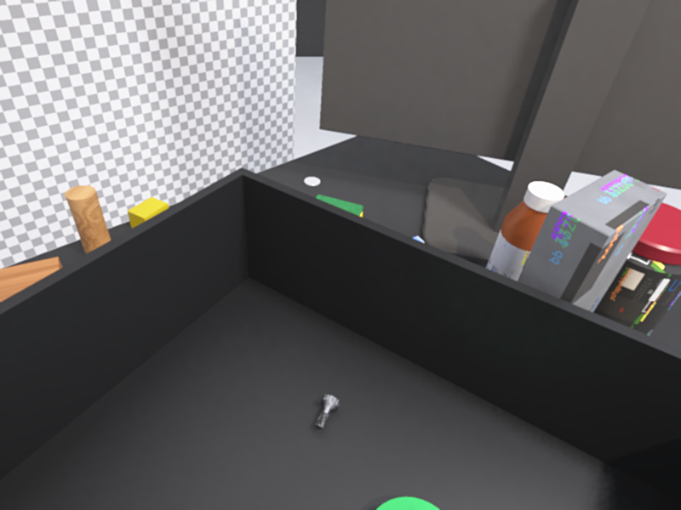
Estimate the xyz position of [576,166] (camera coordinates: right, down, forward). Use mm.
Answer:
(261, -98, 504)

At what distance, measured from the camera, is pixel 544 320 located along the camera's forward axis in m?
0.30

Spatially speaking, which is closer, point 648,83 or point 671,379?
point 671,379

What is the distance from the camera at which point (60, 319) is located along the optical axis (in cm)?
28.5

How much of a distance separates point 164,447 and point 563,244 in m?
0.30

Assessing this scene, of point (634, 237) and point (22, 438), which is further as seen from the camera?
point (634, 237)

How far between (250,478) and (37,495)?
133mm

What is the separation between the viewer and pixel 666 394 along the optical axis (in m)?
0.28

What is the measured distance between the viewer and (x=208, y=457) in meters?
0.32

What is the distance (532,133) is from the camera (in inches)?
18.36

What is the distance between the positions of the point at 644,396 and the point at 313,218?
0.26 meters

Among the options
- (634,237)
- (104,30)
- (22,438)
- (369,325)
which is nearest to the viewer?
(22,438)

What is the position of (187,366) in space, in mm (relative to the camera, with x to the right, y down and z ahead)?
(-124, 91, 371)

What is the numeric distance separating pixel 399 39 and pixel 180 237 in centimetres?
29.7

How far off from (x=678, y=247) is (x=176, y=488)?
405mm

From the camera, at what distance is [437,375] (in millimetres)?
385

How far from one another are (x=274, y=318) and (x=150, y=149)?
538 millimetres

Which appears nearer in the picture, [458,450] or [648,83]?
[458,450]

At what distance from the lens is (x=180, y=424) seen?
332 millimetres

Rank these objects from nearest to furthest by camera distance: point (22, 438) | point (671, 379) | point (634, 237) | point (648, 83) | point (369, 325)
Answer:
point (671, 379) < point (22, 438) < point (634, 237) < point (369, 325) < point (648, 83)

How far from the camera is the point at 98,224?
17.76 inches

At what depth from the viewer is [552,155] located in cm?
47.5

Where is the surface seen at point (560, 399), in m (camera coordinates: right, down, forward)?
(0.158, 0.104, 0.328)
